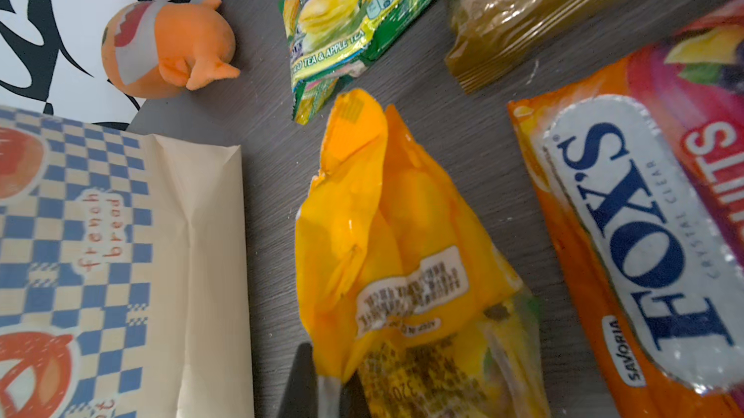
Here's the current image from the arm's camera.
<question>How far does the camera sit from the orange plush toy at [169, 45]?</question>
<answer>~34.8 cm</answer>
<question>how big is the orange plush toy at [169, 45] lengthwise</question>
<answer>~15.2 cm</answer>
